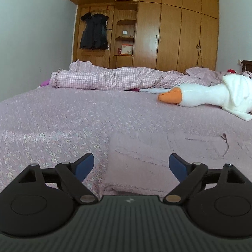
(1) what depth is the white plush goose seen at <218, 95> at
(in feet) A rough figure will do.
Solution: approx. 2 ft
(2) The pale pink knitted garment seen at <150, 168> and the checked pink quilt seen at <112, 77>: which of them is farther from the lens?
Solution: the checked pink quilt
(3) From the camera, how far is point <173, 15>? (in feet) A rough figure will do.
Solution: approx. 6 ft
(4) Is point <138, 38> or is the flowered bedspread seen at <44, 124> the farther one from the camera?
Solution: point <138, 38>
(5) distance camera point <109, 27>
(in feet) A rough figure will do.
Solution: approx. 9 ft
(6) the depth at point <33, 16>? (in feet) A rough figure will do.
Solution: approx. 4 ft
